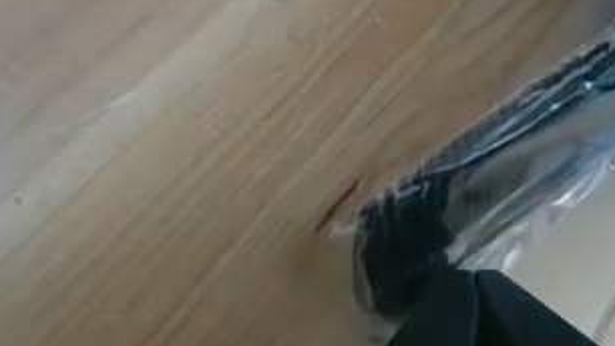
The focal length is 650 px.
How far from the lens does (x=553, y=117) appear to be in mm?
109

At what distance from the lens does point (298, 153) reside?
0.09 metres

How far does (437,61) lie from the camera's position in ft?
0.34

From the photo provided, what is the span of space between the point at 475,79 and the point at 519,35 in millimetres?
13

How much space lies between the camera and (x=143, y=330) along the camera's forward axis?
79 mm

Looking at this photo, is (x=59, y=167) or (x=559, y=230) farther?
(x=559, y=230)

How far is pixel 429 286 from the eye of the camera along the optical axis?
0.10 m

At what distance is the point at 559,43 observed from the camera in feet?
0.36

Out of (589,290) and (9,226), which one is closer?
(9,226)

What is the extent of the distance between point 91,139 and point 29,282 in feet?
0.06

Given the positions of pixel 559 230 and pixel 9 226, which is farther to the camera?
pixel 559 230

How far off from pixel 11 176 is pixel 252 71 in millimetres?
32

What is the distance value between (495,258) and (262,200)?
4.2cm

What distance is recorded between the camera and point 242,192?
0.09 metres

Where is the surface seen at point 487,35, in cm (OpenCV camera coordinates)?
(3.0, -2.3, 10.6)

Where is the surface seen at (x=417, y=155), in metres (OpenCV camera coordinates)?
(0.017, -0.003, 0.099)

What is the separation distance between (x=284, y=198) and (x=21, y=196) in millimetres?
30

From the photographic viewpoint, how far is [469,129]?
0.337 ft

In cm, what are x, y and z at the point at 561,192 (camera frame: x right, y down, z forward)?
(4.5, 0.3, 11.1)

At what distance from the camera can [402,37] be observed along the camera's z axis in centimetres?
10.1
